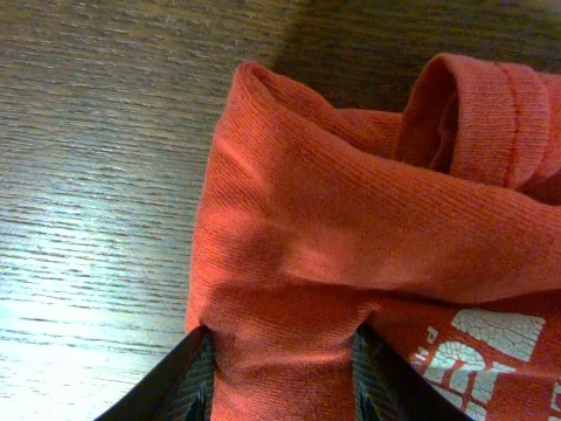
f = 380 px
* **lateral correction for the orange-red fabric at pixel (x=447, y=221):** right: 3.1cm
